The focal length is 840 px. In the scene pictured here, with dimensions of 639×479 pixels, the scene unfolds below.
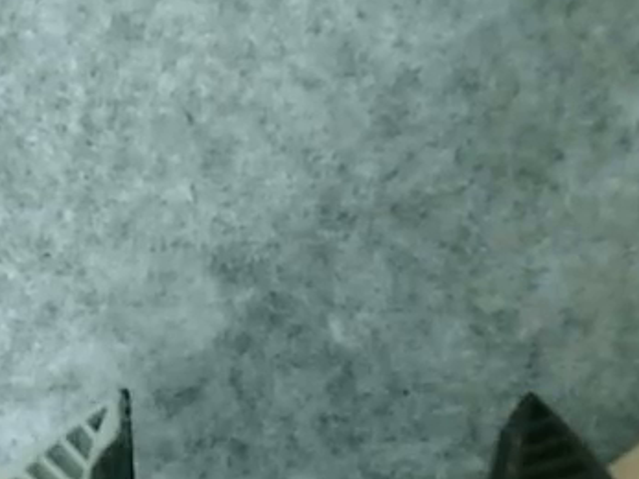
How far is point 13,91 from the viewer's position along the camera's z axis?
0.481 feet

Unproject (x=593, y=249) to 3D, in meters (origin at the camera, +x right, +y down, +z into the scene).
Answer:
(0.049, 0.002, 0.160)

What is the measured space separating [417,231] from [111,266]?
0.06 m

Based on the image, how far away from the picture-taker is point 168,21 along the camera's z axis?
14.9 cm

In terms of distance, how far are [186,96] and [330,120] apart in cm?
2.6

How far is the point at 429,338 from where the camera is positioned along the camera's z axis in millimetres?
158

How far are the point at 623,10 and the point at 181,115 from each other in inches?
3.02

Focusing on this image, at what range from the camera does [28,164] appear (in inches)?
5.85

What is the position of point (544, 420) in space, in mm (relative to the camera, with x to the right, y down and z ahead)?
(32, 26, 122)

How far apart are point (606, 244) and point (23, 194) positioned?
10.6 cm

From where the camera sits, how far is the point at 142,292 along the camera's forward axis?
152 mm

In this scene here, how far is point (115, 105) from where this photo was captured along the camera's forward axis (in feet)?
0.49

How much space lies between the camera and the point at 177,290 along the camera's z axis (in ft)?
0.50

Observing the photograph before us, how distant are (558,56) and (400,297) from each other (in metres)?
0.05

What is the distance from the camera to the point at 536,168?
0.513ft

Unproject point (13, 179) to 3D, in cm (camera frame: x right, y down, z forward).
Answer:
(-5.6, -1.1, 14.8)

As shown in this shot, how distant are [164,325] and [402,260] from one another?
45mm

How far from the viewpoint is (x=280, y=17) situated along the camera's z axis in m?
0.15
